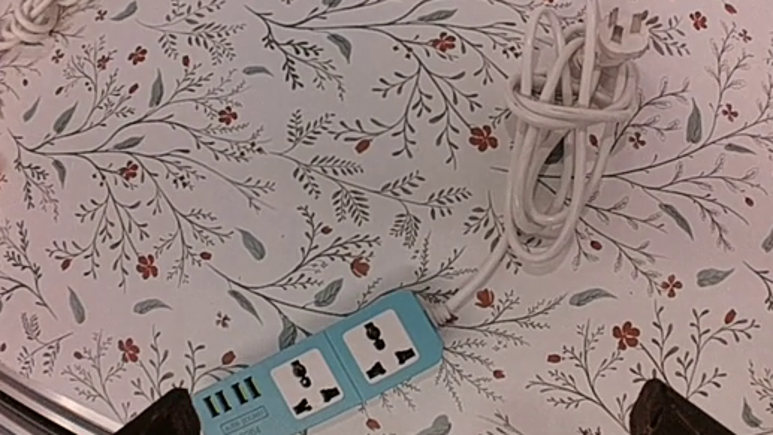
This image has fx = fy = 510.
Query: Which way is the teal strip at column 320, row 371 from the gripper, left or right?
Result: Pretty sure it's left.
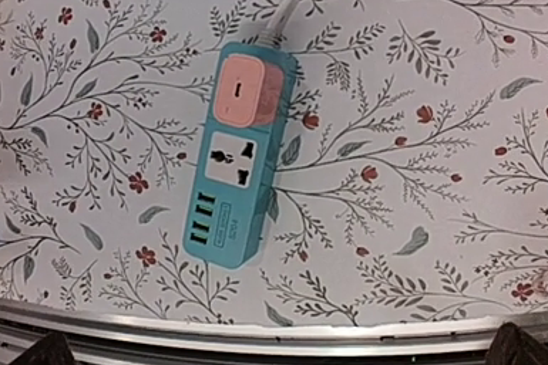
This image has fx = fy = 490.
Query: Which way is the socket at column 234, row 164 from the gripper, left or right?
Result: Pretty sure it's left.
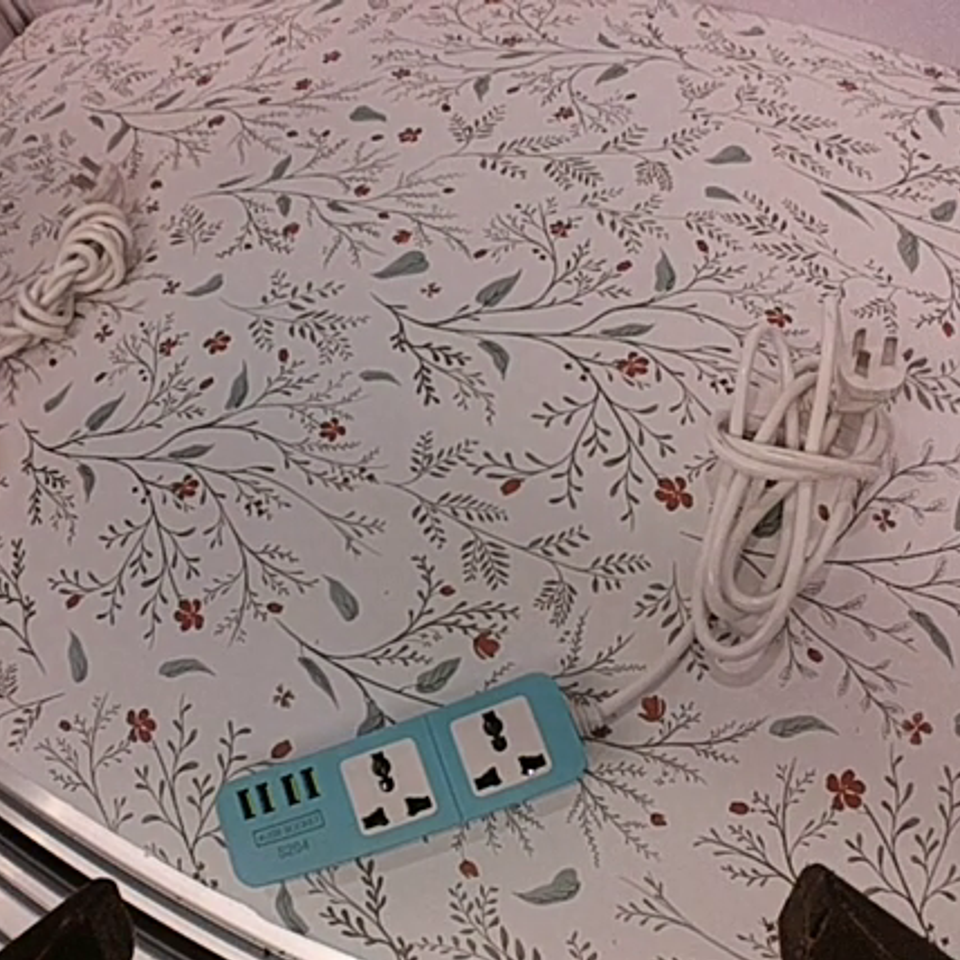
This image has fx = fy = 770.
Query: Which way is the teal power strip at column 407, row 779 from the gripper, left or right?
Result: Pretty sure it's left.
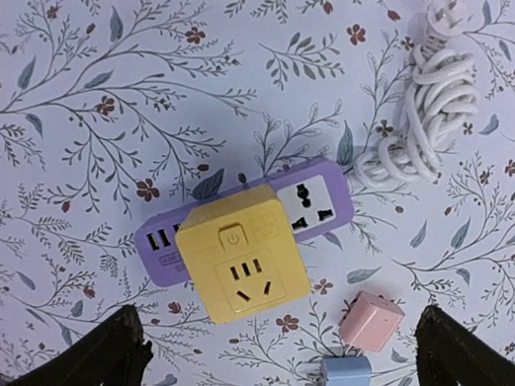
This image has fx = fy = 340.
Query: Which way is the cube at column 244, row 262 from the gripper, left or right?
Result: Pretty sure it's left.
